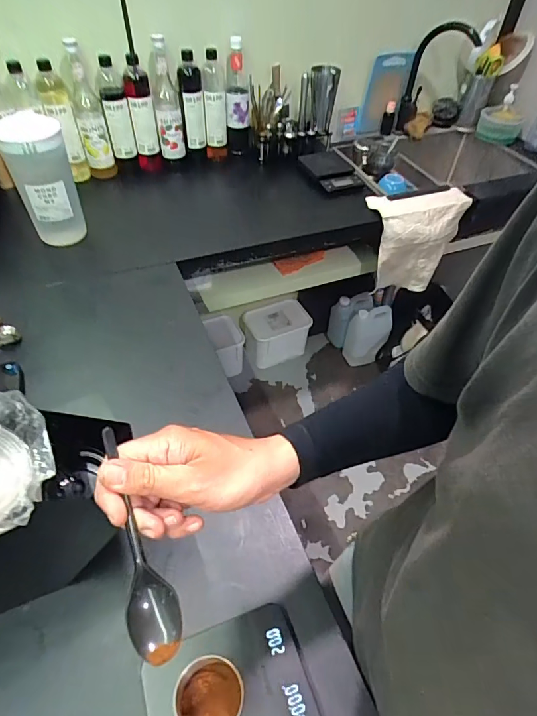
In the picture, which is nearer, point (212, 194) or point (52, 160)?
point (52, 160)

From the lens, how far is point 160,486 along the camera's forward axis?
283mm

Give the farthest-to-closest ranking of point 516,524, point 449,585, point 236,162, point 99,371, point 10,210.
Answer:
point 236,162, point 10,210, point 99,371, point 449,585, point 516,524

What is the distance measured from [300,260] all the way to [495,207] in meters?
0.617

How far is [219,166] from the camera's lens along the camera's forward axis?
1.197m

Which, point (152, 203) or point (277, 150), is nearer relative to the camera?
point (152, 203)

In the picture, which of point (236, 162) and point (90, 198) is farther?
point (236, 162)

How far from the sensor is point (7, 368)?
692 mm

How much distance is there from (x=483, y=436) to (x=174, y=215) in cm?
103.3

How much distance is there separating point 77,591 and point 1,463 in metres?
0.211

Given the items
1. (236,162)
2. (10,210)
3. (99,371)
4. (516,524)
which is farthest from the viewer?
(236,162)

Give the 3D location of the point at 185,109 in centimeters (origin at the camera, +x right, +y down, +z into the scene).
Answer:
(-21.5, -64.6, 108.1)

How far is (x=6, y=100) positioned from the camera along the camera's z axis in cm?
95.3

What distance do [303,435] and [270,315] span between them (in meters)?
1.533

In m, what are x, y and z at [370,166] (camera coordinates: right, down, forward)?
(0.316, -0.590, 1.282)

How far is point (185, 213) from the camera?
3.644ft

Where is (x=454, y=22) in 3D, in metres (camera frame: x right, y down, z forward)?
(0.545, -0.981, 1.217)

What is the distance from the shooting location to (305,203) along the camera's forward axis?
3.700 ft

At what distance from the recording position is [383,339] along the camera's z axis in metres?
1.835

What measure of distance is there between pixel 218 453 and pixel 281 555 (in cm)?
31.0

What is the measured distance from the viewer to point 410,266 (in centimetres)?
125.9

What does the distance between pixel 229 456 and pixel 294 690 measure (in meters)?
0.295

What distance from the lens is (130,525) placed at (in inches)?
11.05
